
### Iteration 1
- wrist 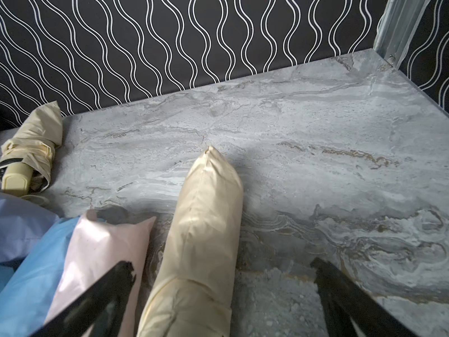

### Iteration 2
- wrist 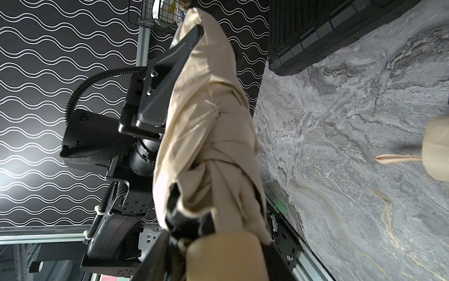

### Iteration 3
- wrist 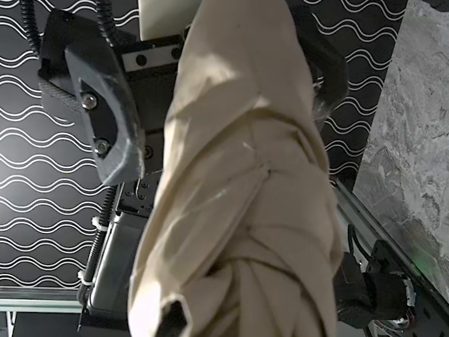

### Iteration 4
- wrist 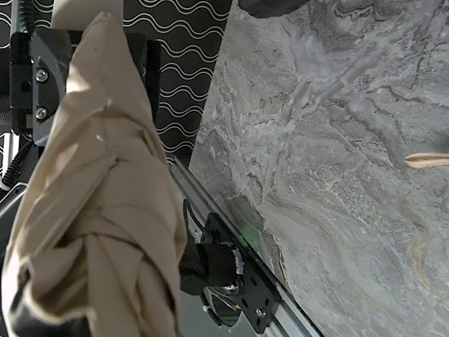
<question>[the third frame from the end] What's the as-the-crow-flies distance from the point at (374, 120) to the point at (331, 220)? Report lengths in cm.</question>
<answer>Roughly 18.2 cm</answer>
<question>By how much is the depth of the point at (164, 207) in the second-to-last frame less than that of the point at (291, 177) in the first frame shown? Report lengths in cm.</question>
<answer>11.7 cm</answer>
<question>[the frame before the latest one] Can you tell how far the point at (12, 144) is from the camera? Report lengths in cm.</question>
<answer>Roughly 70.0 cm</answer>
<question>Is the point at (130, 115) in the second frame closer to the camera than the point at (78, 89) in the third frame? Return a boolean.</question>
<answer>True</answer>
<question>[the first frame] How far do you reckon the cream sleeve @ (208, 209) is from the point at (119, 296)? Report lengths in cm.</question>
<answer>Roughly 8.0 cm</answer>
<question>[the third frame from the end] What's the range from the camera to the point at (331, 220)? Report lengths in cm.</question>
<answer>Roughly 38.1 cm</answer>
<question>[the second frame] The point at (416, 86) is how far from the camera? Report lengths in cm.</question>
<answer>Roughly 27.3 cm</answer>
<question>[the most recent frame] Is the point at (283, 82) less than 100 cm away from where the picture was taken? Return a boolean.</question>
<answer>True</answer>
